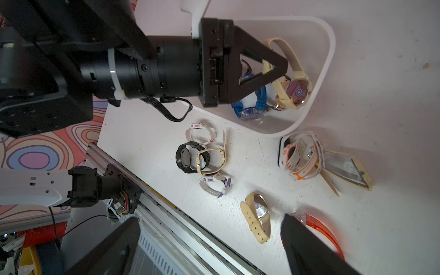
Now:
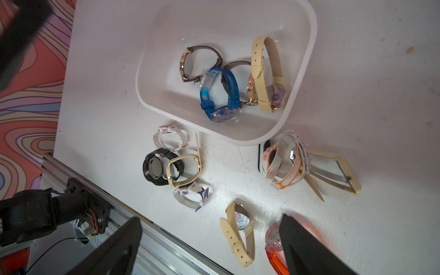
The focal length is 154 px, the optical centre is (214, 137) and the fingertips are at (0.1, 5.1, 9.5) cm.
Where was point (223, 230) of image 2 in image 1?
[243, 212]
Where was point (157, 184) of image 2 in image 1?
[186, 172]
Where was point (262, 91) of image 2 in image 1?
[281, 91]
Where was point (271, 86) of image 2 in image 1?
[293, 82]
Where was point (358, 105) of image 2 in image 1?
[375, 112]
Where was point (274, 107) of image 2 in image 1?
[297, 105]
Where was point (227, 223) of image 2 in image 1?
[246, 206]
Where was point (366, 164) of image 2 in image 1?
[381, 165]
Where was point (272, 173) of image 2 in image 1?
[290, 167]
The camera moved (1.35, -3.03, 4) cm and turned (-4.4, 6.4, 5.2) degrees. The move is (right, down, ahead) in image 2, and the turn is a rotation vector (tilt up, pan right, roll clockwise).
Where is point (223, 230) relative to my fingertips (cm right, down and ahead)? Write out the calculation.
Same point in image 1: (243, 212)
Lens distortion: small
Without the rotation = (243, 212) rotated by (4.4, -6.4, -5.2) degrees = (231, 195)
Parallax in y = 195 - 230 = -35 px
Pixels from centre = 195 - 137 = 58 px
Depth = (focal length × move down - pixels from centre × move ahead) / parallax = (154 × (-3.03) - 58 × 4) / (-35) = (-466.62 - 232) / (-35) = -698.62 / (-35) = 20.0 cm
Right of the camera ≈ 1.2 cm
Down from the camera ≈ 11.3 cm
From the fingertips = (right, down, depth) - fingertips = (1.2, 11.3, 20.0) - (0.1, 5.1, 9.5) = (1.1, 6.2, 10.5) cm
Between the fingers? no
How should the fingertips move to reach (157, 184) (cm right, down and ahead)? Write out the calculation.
Same point in image 1: (186, 172)
Lens distortion: small
Without the rotation = (186, 172) rotated by (4.4, -6.4, -5.2) degrees = (171, 164)
Parallax in y = 164 - 184 = -20 px
Pixels from centre = 164 - 137 = 27 px
Depth = (focal length × move down - pixels from centre × move ahead) / parallax = (154 × (-3.03) - 27 × 4) / (-20) = (-466.62 - 108) / (-20) = -574.62 / (-20) = 28.7 cm
Right of the camera ≈ -10.7 cm
Down from the camera ≈ 8.3 cm
From the fingertips = (right, down, depth) - fingertips = (-10.7, 8.3, 28.7) - (0.1, 5.1, 9.5) = (-10.8, 3.2, 19.2) cm
Between the fingers? no
